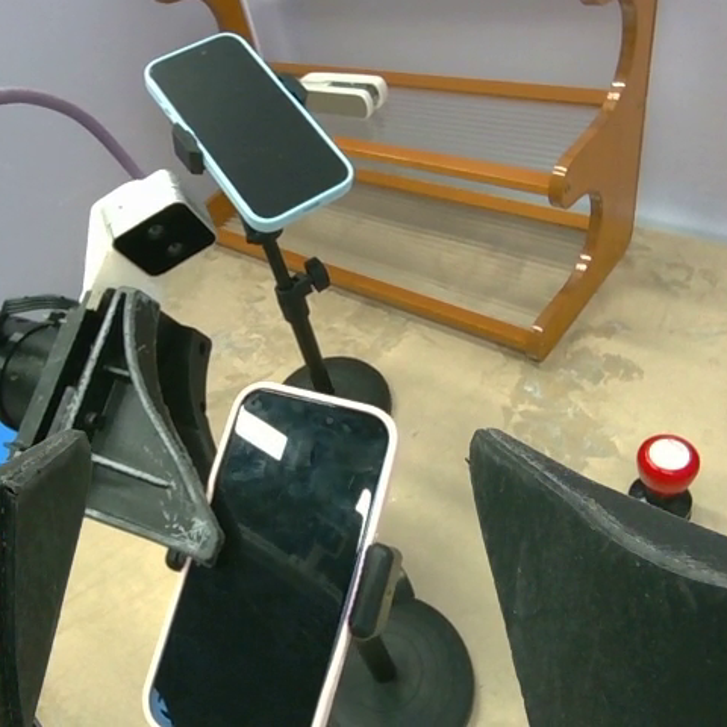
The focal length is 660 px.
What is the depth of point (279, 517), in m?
0.277
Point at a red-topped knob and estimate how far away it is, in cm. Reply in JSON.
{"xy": [668, 461], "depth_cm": 41.3}
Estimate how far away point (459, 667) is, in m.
0.429
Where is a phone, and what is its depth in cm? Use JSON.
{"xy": [276, 162], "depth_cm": 40.6}
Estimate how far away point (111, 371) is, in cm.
29.0
